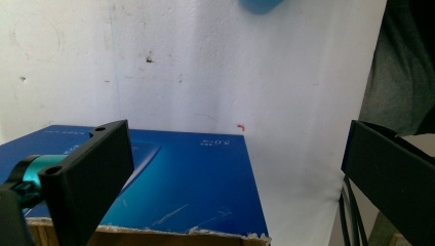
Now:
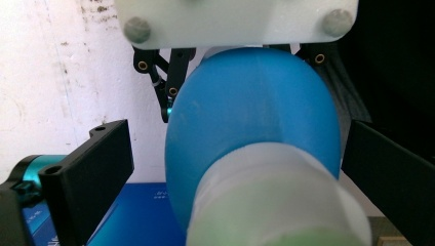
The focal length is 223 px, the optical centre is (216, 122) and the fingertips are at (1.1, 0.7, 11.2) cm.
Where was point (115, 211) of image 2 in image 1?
[156, 157]
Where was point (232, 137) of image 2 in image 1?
out of view
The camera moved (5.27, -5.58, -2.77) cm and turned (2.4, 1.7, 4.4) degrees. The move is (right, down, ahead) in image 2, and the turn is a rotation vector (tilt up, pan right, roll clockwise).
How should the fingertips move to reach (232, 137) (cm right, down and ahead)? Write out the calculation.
Match in image 1: out of view, so can't triangulate
Depth ≈ 8.1 cm
Right of the camera = (x − centre x) × depth ÷ focal length = (232 − 216) × 8.1 ÷ 223 = 0.6 cm
Down from the camera = (y − centre y) × depth ÷ focal length = (137 − 122) × 8.1 ÷ 223 = 0.5 cm
From the fingertips = (right, down, depth) − fingertips = (0.6, 0.5, 8.1) − (1.1, 0.7, 11.2) = (-0.5, -0.2, -3.1) cm
Between the fingers? maybe
